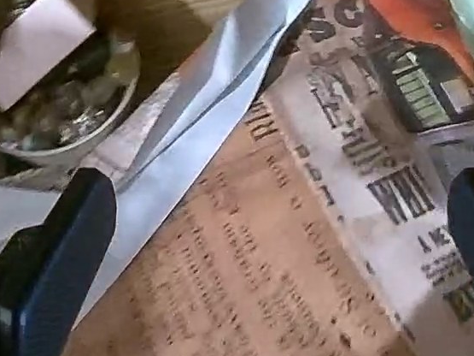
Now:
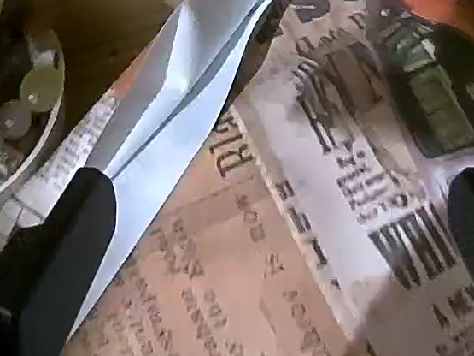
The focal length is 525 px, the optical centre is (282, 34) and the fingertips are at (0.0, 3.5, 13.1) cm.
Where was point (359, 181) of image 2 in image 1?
[358, 148]
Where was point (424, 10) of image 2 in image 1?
[410, 34]
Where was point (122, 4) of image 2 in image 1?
[177, 22]
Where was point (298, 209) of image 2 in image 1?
[312, 165]
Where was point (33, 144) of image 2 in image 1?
[112, 110]
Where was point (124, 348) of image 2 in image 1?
[174, 269]
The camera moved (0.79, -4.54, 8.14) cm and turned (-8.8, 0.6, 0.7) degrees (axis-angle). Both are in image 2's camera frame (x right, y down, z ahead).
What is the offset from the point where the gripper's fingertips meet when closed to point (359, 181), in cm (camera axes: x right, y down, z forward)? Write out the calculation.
Same point in image 1: (358, 148)
Lens distortion: small
Without the rotation = (358, 148) rotated by (8.8, -0.6, -0.7) degrees = (352, 65)
Disparity in y = 65 - 181 = -116 px
Pixels from centre = 65 - 34 = 31 px
Depth = (focal length * move down - pixels from centre * move ahead) / disparity = (525 * (-4.54) - 31 * 8.14) / (-116) = (-2383.5 - 252.34) / (-116) = -2635.84 / (-116) = 22.7 cm
Right of the camera ≈ 3.4 cm
Down from the camera ≈ 6.5 cm
From the fingertips = (right, down, depth) - fingertips = (3.4, 6.5, 22.7) - (0.0, 3.5, 13.1) = (3.4, 3.0, 9.6) cm
Between the fingers? no
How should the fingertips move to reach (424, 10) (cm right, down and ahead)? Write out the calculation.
Same point in image 1: (410, 34)
Lens distortion: small
Without the rotation = (410, 34) rotated by (8.8, -0.6, -0.7) degrees = (405, -49)
Disparity in y = -49 - 10 = -59 px
Pixels from centre = -49 - 34 = -83 px
Depth = (focal length * move down - pixels from centre * move ahead) / disparity = (525 * (-4.54) - (-83) * 8.14) / (-59) = (-2383.5 - (-675.62)) / (-59) = -1707.88 / (-59) = 28.9 cm
Right of the camera ≈ 8.0 cm
Down from the camera ≈ -1.4 cm
From the fingertips = (right, down, depth) - fingertips = (8.0, -1.4, 28.9) - (0.0, 3.5, 13.1) = (8.0, -4.9, 15.8) cm
Between the fingers? no
